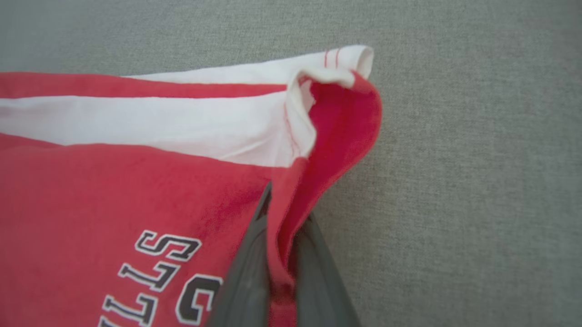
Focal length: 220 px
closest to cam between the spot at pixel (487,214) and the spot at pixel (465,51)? spot at pixel (487,214)
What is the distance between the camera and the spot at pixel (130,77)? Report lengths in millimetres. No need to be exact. 147
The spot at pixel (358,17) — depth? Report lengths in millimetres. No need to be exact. 137
